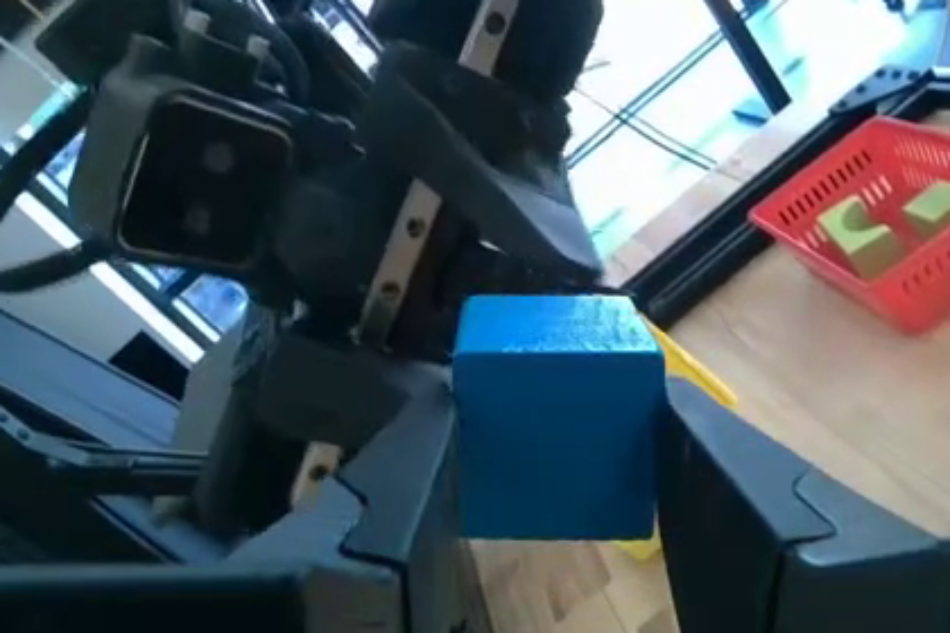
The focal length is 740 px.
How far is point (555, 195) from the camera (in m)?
0.183
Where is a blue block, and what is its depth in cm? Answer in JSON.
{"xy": [559, 369], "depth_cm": 10.2}
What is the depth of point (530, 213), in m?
0.159
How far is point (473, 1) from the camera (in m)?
0.202
